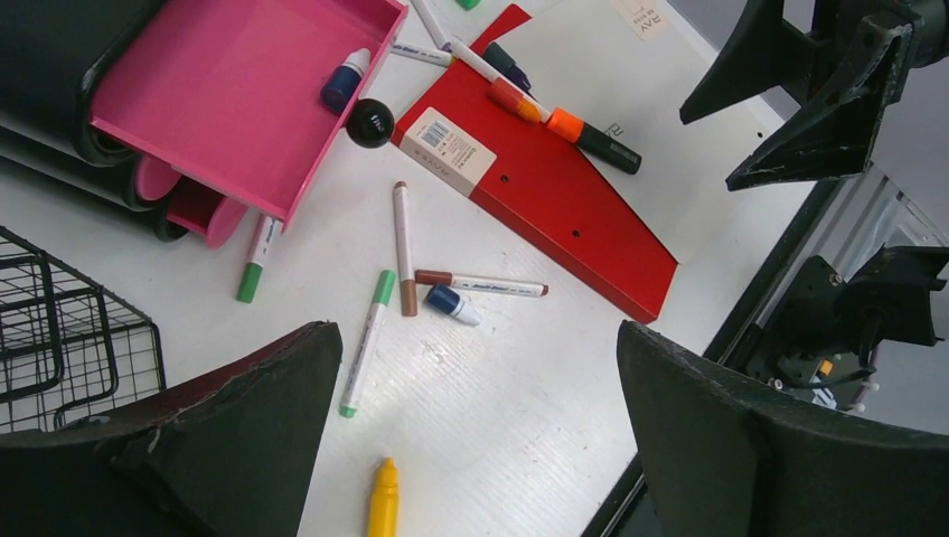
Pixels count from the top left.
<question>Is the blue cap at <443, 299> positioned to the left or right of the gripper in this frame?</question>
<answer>left</answer>
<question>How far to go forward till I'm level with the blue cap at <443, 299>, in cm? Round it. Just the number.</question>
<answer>16</answer>
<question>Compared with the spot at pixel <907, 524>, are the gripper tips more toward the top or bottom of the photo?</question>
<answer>Top.</answer>
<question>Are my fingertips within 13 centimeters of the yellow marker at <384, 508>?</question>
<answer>No.</answer>
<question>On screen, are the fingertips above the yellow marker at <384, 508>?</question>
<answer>Yes.</answer>
